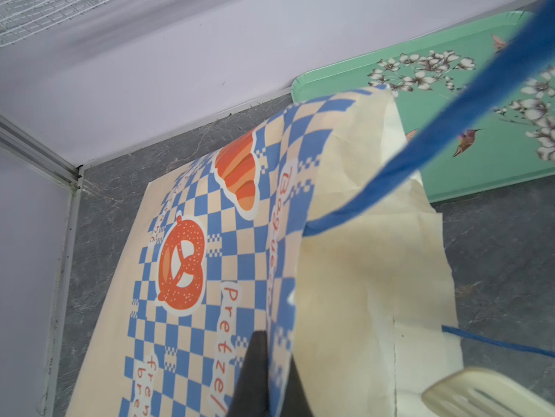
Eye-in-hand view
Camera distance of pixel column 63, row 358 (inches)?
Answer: around 14.2 inches
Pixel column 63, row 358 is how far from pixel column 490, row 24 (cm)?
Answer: around 90.7 centimetres
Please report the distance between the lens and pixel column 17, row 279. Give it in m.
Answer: around 0.394 metres
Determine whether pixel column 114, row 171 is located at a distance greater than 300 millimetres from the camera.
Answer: yes
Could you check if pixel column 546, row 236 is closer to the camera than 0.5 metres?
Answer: yes
